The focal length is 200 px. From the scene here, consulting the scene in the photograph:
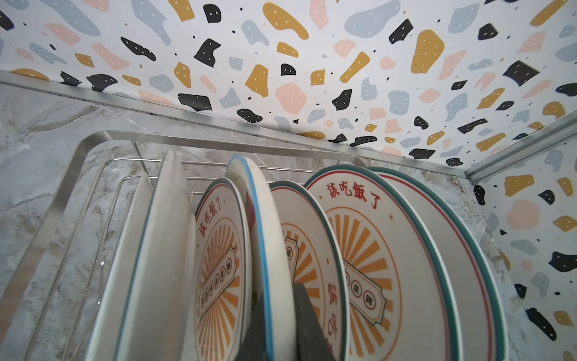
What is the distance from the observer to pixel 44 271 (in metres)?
0.223

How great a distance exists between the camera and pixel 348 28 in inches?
10.64

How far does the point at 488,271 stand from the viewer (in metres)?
0.109

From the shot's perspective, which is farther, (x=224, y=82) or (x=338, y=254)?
(x=224, y=82)

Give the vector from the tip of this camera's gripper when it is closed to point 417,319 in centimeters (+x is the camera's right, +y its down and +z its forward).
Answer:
(8.0, 2.7, 2.4)

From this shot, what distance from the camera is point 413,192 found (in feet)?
0.507

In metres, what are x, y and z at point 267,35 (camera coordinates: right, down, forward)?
(-0.023, -0.187, 0.281)

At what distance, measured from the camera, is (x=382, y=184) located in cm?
15.0

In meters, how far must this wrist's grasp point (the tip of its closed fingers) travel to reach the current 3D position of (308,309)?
0.022

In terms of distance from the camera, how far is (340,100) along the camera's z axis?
0.364 m

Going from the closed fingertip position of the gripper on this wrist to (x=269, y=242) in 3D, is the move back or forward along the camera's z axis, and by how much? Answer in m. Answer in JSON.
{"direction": "back", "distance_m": 0.017}

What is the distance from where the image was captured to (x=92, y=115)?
0.317m

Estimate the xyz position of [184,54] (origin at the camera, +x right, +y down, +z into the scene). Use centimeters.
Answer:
(-15.1, -17.6, 30.6)

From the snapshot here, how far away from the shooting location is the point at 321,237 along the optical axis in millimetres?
139

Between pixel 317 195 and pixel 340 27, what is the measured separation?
215 mm

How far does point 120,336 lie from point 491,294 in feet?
0.561

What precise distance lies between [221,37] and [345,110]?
0.775 ft

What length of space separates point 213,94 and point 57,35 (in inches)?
8.44

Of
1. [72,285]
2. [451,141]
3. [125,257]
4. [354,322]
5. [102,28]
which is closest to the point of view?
[125,257]

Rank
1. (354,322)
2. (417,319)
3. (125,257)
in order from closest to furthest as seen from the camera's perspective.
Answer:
(125,257) → (417,319) → (354,322)

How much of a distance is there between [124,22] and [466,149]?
67.0 cm

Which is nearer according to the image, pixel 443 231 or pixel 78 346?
pixel 443 231

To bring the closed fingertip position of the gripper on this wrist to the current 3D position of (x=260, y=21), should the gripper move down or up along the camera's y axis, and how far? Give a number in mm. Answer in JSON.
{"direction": "up", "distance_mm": 246}

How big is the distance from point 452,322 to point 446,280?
0.017 metres

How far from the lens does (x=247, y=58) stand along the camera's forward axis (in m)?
0.308

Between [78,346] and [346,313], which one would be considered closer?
[346,313]

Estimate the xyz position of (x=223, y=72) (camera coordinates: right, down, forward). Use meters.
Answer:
(-0.098, -0.162, 0.328)
